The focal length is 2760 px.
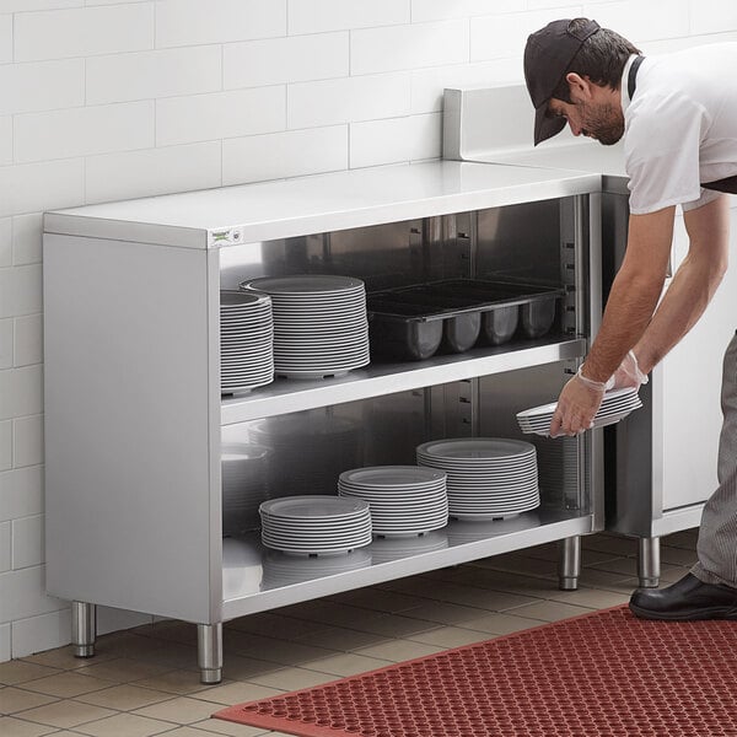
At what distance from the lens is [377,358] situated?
7.12 metres

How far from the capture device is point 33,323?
6.59 m

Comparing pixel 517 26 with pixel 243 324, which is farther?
pixel 517 26

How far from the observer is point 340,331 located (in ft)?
22.3

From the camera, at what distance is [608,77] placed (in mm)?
6154

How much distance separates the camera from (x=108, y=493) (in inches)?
255

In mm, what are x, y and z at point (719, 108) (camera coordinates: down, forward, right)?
(-569, 6049, 768)

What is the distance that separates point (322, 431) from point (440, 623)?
2.50ft

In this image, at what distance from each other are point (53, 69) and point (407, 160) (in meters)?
1.60

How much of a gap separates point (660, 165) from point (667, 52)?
3064 millimetres

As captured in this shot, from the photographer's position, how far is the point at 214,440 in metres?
6.15

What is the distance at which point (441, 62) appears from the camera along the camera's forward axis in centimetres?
799

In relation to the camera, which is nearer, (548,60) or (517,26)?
(548,60)

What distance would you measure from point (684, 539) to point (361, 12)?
6.43 ft

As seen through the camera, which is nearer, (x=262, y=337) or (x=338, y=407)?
(x=262, y=337)

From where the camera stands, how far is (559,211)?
25.0 feet

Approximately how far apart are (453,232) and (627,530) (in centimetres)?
104

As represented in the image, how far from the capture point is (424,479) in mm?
7361

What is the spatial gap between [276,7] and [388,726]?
7.42 ft

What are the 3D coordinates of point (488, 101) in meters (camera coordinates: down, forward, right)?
(-0.78, 8.07, 0.35)

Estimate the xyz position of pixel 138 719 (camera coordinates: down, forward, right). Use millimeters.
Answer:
(770, 6071, -506)
